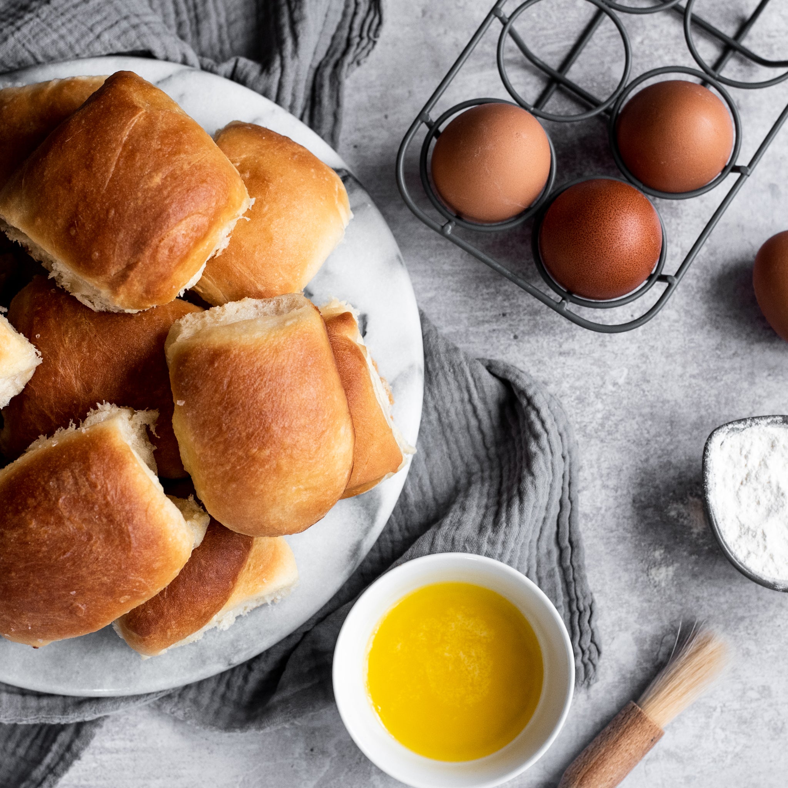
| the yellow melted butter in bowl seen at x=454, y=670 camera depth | 408 mm |
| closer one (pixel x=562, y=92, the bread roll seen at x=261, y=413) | the bread roll seen at x=261, y=413 |
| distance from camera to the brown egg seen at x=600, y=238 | 395 mm |
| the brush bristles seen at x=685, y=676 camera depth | 440 mm |
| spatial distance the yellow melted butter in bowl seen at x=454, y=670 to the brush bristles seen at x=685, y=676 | 99 mm |
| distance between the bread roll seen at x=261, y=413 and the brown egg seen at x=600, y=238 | 139 mm |
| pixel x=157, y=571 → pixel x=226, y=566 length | 31 mm |
